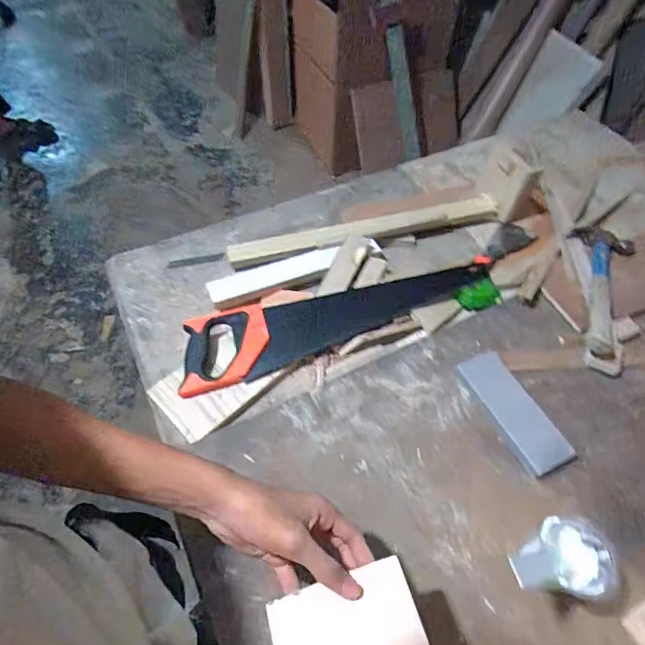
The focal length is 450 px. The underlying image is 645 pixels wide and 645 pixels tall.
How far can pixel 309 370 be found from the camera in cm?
69.5

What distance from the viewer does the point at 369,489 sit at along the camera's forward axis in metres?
0.547

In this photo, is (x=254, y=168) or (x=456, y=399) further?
(x=254, y=168)

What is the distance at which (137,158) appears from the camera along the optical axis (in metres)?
2.596

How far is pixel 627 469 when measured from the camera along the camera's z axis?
1.891 feet

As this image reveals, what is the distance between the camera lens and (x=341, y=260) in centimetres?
78.8

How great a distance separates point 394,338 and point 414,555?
1.034ft

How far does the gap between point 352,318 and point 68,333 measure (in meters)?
1.469

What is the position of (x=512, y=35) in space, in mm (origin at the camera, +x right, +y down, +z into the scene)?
(736, -1115, 1730)

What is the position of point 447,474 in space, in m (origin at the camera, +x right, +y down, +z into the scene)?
(0.156, 0.190, 0.556)

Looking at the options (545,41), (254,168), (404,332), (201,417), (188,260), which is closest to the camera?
(201,417)

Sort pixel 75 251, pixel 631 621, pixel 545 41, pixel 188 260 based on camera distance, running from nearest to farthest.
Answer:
pixel 631 621, pixel 188 260, pixel 545 41, pixel 75 251

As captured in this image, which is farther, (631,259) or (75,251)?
(75,251)

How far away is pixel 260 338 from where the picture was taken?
0.689 m

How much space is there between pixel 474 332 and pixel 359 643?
1.507 feet

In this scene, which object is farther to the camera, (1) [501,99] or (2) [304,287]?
(1) [501,99]

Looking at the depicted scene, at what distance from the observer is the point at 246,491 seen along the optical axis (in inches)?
14.77

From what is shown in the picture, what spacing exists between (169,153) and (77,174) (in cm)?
50.5

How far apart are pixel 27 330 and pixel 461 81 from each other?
224.9cm

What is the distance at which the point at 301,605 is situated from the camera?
369mm

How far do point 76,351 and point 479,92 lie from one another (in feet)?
7.155

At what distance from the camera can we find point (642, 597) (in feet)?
1.574

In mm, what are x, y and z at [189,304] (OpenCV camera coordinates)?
(-231, -31, 775)
